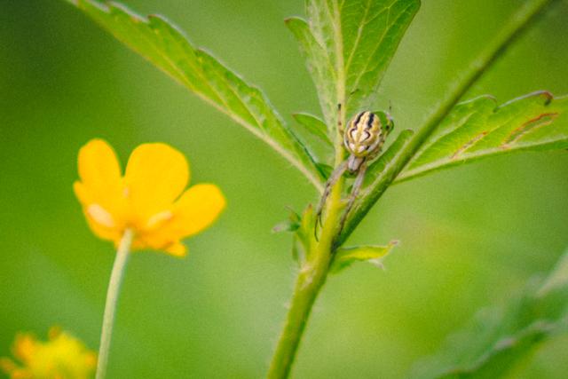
the yellow flower @ <143, 196> grip opening: 0.02m.
distance from the spider @ <360, 154> to the yellow flower @ <143, 196>: 0.03m.
depth of the spider @ <360, 154>: 0.12m.
